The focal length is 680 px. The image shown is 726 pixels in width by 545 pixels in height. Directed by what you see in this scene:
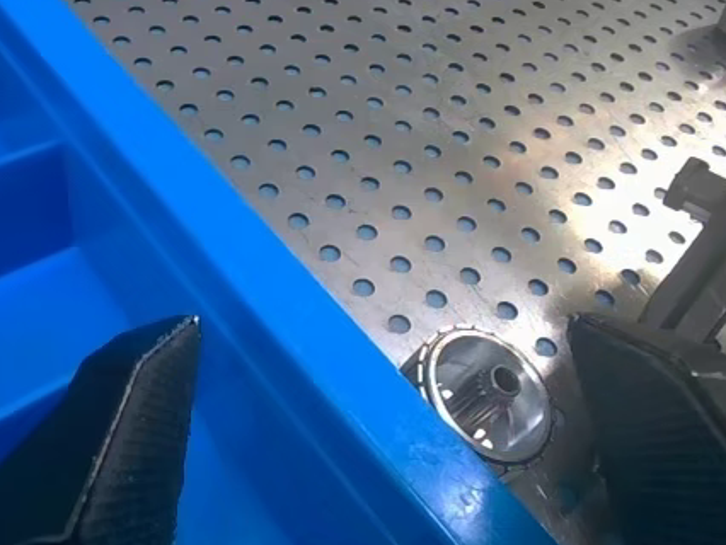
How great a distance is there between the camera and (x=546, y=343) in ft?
0.632

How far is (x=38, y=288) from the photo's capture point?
0.159 meters

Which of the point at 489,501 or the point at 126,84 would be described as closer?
the point at 489,501

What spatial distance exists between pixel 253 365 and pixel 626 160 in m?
0.193

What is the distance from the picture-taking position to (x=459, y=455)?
9.5 cm

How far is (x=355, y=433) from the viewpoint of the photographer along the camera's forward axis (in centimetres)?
9.5

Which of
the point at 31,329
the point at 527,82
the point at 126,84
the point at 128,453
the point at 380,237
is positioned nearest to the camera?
the point at 128,453

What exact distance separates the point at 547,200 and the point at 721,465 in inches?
6.68

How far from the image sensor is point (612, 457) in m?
0.093

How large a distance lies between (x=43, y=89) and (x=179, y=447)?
0.094 m

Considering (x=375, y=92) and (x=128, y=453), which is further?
(x=375, y=92)

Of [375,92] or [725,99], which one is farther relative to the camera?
[725,99]

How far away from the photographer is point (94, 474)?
0.061 metres

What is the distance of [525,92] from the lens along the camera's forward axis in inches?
10.53

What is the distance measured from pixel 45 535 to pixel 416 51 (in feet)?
0.805

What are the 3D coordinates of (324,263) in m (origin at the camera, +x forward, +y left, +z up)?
(0.193, 0.011, 0.003)

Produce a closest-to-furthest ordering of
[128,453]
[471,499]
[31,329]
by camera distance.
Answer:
[128,453]
[471,499]
[31,329]

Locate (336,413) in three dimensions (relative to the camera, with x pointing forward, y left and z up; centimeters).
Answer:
(9.7, 0.4, -2.0)

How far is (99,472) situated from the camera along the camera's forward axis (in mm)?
62

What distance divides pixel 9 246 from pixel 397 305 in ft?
0.335

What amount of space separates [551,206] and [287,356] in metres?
0.152

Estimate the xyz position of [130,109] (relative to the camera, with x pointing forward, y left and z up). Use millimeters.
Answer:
(127, 45, 32)

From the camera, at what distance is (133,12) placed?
9.93 inches
